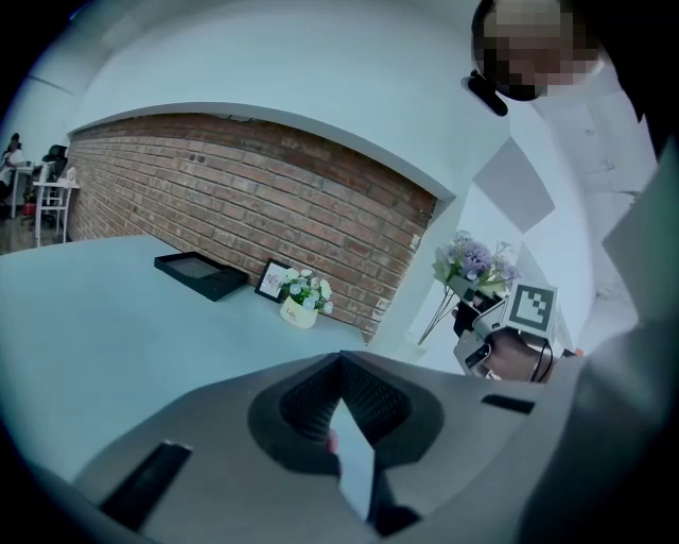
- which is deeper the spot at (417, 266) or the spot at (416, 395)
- the spot at (417, 266)
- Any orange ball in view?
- no
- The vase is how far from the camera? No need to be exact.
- 50 cm
